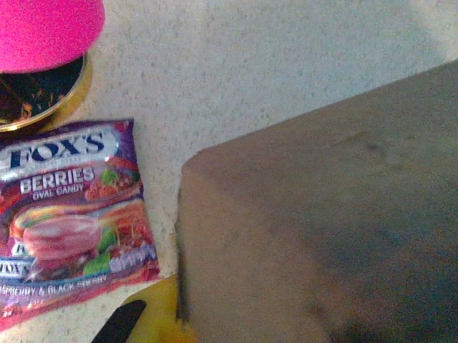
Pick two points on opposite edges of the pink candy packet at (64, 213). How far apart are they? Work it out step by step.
Actual size: about 14.4 cm
Edges: (50, 132), (80, 302)
Size in the image = sqrt((80 - 50)^2 + (302 - 132)^2) = 173 px
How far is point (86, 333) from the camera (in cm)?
22.2
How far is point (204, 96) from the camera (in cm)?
31.1
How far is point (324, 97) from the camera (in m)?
0.344
